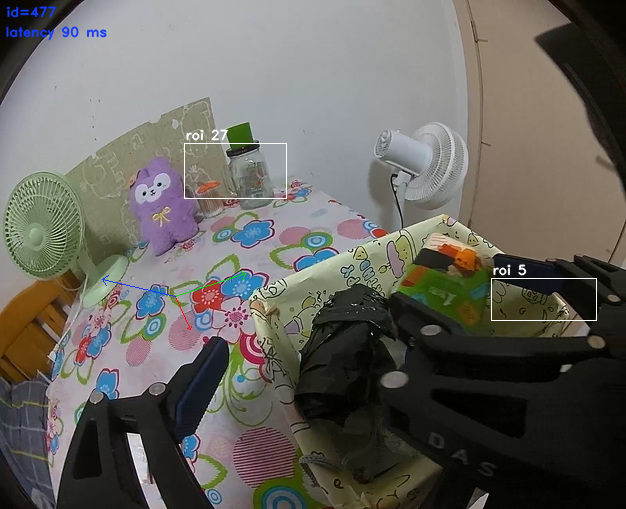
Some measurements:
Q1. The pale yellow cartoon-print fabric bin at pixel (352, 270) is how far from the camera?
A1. 185 mm

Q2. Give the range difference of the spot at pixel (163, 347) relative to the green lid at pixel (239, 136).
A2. -148 mm

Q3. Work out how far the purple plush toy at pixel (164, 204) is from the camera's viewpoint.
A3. 413 mm

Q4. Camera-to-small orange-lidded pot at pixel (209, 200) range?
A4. 495 mm

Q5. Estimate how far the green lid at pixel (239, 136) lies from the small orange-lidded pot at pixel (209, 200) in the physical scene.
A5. 165 mm

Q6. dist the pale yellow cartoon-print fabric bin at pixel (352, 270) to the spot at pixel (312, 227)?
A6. 235 mm

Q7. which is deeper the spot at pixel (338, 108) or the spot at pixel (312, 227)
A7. The spot at pixel (338, 108)

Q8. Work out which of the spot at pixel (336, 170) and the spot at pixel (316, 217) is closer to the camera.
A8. The spot at pixel (316, 217)

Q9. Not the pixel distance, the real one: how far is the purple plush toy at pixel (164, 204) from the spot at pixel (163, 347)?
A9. 307 mm

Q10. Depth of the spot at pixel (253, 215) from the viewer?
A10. 478 mm

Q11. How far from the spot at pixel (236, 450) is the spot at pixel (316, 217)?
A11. 381 mm

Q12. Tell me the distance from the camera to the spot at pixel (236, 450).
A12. 163 mm

